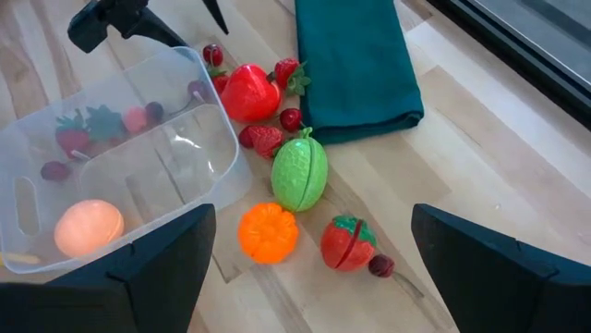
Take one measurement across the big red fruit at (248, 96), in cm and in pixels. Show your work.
Real size ≈ 5.4 cm
Edge pixels: (230, 77), (269, 117)
Size in pixels = √((269 − 230)² + (117 − 77)²) = 56 px
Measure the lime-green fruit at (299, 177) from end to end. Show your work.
Real size ≈ 6.4 cm
Edge pixels: (299, 138), (299, 210)
Size in pixels = 210 − 138 = 72 px
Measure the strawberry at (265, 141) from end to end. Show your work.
Real size ≈ 3.0 cm
Edge pixels: (265, 126), (265, 157)
Size in pixels = 157 − 126 = 31 px
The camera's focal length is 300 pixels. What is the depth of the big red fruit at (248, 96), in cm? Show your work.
Distance from the camera = focal length × real size ÷ size in pixels = 300 × 5.4 ÷ 56 = 28.9 cm
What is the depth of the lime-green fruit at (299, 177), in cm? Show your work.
Distance from the camera = focal length × real size ÷ size in pixels = 300 × 6.4 ÷ 72 = 26.7 cm
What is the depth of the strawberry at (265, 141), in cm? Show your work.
Distance from the camera = focal length × real size ÷ size in pixels = 300 × 3.0 ÷ 31 = 29.0 cm
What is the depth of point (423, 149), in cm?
29.4
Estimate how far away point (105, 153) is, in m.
0.335
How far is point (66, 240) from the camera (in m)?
0.251
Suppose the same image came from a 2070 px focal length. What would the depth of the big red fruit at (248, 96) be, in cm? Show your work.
Distance from the camera = focal length × real size ÷ size in pixels = 2070 × 5.4 ÷ 56 = 199.6 cm
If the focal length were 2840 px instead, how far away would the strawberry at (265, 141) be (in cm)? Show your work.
Distance from the camera = focal length × real size ÷ size in pixels = 2840 × 3.0 ÷ 31 = 274.8 cm
